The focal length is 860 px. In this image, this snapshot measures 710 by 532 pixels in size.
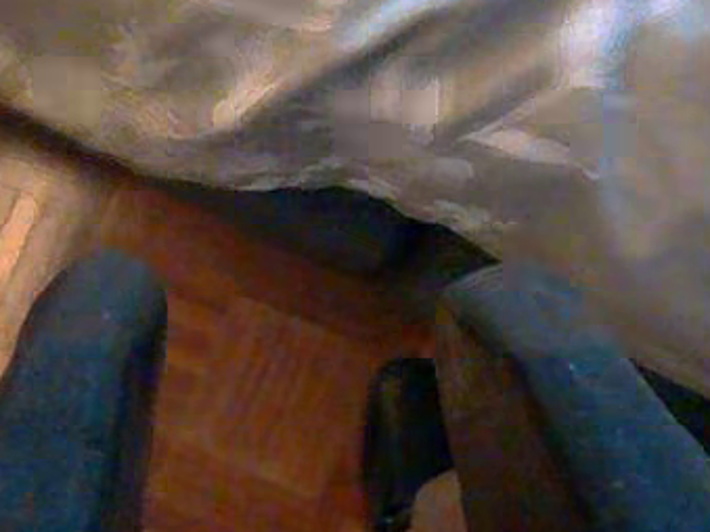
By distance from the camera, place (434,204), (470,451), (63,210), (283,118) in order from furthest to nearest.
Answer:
(63,210) → (434,204) → (283,118) → (470,451)

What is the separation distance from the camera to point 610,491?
0.220ft

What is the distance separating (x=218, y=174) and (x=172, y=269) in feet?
0.987

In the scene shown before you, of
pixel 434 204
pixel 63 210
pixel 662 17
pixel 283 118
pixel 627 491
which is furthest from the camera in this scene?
pixel 63 210

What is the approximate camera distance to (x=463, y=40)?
25.8cm

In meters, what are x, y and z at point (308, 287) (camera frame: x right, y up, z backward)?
(-0.038, -0.018, -0.673)

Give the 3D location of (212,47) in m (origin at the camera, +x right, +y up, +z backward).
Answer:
(-0.048, 0.074, -0.280)

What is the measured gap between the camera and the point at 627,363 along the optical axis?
0.082m

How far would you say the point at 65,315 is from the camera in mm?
81

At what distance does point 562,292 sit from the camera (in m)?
0.096

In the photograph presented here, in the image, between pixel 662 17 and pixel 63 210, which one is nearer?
pixel 662 17

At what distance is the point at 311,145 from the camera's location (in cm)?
31.8

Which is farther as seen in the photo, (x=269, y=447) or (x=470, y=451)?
(x=269, y=447)

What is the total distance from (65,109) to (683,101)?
0.238 meters

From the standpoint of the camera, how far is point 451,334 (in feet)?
0.336

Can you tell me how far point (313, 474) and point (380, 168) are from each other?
1.322 feet

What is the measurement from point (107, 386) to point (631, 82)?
22.4cm

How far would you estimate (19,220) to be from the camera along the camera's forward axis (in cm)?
65.7

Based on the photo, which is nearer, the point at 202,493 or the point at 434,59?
the point at 434,59

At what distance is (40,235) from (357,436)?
11.80 inches

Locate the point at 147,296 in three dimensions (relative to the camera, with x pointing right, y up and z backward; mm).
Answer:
(-23, -3, -91)

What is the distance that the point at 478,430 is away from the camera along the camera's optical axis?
9.3 centimetres
